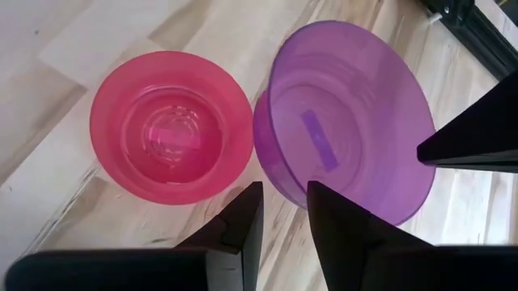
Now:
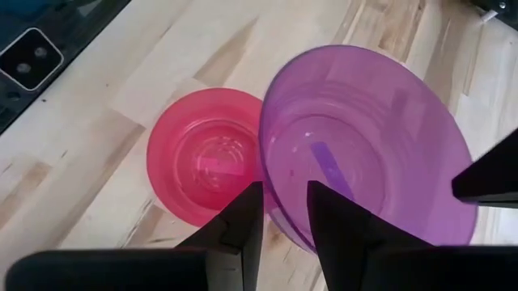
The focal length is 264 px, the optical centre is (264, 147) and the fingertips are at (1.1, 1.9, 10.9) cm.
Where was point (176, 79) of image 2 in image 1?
[127, 37]
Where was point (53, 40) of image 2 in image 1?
out of view
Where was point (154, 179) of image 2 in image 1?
[99, 146]
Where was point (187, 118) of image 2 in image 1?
[142, 81]
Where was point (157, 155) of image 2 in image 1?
[103, 119]
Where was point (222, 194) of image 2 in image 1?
[175, 167]
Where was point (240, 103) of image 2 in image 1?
[203, 72]
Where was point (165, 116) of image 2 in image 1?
[116, 75]
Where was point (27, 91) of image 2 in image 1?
out of view
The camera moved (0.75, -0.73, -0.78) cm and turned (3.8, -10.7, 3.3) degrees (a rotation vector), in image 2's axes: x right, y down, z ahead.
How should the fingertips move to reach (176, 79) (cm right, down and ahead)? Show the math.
Match in image 1: (127, 37)
Lens distortion: small
Corrected for the turn = (127, 37) rotated by (-3.8, 10.7, -3.3) degrees = (182, 70)
Disparity in y = 70 - 79 = -9 px, too small to triangulate
Estimated depth: about 26.9 cm
Right of the camera = (x - centre x) * depth / focal length = (176 - 264) * 26.9 / 264 = -9.0 cm
Down from the camera = (y - centre y) * depth / focal length = (79 - 147) * 26.9 / 264 = -6.9 cm
From the fingertips = (right, down, depth) - fingertips = (-9.0, -6.9, 26.9) - (1.1, 1.9, 10.9) = (-10.1, -8.8, 16.0) cm
Between the fingers? no
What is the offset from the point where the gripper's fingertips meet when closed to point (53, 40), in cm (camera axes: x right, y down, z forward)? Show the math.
Match in image 1: out of view, so can't triangulate
Estimated depth: about 22.2 cm
Right of the camera: about -18.0 cm
Down from the camera: about -9.1 cm
From the fingertips = (right, down, depth) - fingertips = (-18.0, -9.1, 22.2) - (1.1, 1.9, 10.9) = (-19.1, -11.0, 11.3) cm
Between the fingers? no
